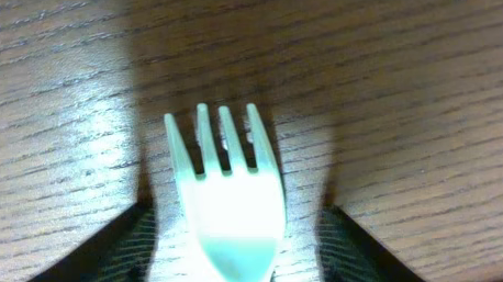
Tell me the distance from the viewpoint to the fork. In centimetres, please. No need to be exact. Leave out the unit.
9
In end-effector terms, how much left/right and up/down until the tool tip points at the fork? In centimetres, please. No need to be exact. Leave out the unit. Positive means right and down.
[0, -1]
